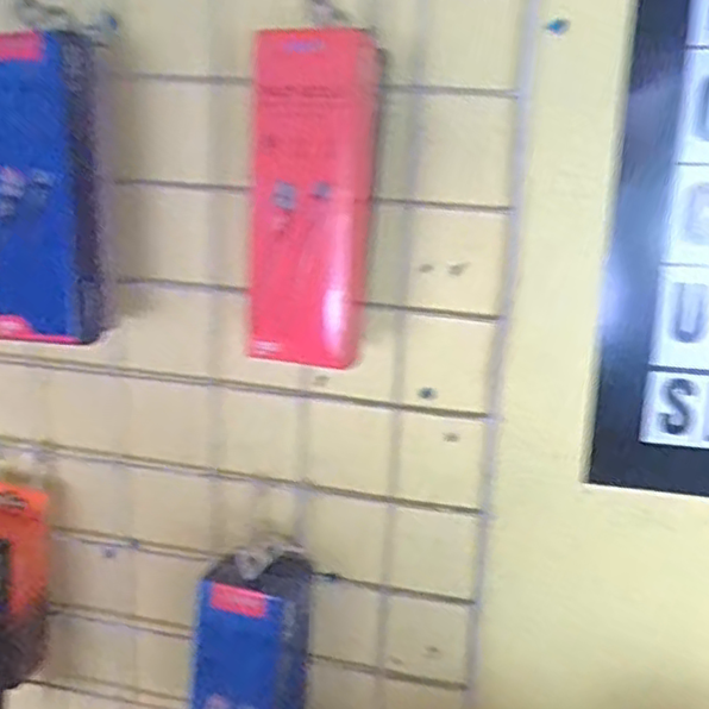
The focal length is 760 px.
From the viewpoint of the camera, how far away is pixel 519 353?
408mm

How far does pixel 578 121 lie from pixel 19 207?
28.3 cm

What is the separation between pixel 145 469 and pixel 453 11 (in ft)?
1.038

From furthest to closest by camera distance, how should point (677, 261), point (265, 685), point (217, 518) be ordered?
point (217, 518) → point (265, 685) → point (677, 261)

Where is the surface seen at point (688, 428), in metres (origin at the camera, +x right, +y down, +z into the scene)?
(0.175, 0.039, 0.398)

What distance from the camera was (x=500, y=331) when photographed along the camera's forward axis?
408 millimetres

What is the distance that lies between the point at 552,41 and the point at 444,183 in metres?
0.086

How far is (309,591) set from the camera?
1.474 feet

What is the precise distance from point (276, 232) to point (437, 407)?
143 millimetres

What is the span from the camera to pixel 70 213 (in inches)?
15.81

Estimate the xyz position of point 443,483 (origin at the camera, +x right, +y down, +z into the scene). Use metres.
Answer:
(0.051, 0.074, 0.435)

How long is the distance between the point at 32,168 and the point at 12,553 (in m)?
0.226

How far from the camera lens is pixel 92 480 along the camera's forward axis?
0.481m

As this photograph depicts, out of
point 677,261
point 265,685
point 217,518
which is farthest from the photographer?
point 217,518

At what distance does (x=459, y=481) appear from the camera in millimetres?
433

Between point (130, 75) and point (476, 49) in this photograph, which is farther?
point (130, 75)

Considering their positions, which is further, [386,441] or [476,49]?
[386,441]

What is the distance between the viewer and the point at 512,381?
413 mm

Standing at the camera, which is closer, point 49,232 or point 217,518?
point 49,232

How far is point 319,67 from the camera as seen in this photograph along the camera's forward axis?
0.341 meters

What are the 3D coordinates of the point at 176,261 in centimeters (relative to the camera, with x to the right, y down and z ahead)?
(-10.6, -5.6, 45.0)

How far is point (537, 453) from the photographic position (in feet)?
1.374

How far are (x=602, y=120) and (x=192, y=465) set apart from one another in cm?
30.7
